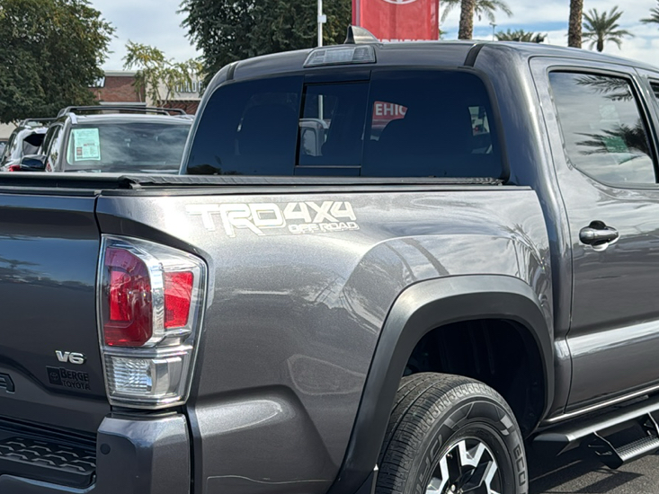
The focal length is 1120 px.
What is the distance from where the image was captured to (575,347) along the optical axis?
13.7 ft

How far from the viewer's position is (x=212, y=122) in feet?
16.7

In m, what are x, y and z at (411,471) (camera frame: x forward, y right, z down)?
(3.32, 0.24, 0.67)

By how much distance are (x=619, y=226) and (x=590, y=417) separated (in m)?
0.80

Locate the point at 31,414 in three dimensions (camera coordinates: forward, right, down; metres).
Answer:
(3.01, -0.82, 0.46)

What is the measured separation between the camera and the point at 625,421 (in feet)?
15.1

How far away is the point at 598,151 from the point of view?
4.56 metres

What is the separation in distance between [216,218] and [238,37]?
36.3 meters

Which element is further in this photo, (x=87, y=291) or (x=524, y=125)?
(x=524, y=125)

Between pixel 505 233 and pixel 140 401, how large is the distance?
1.59m

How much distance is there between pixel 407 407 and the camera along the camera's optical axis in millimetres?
3417

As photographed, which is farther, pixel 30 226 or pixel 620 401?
pixel 620 401

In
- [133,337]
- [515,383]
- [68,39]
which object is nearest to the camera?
[133,337]

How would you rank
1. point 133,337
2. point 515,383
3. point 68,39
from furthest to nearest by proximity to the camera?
point 68,39 → point 515,383 → point 133,337

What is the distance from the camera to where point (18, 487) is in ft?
9.47

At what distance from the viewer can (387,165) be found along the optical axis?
14.7 feet

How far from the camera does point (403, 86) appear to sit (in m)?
4.47

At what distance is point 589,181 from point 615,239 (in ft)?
0.80

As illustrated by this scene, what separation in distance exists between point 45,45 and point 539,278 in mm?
36156

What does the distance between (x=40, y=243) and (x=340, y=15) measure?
3714cm

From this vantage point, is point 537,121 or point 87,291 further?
point 537,121

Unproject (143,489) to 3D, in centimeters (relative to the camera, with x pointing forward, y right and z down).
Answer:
(271, -46, 60)

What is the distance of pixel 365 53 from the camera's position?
4.56m
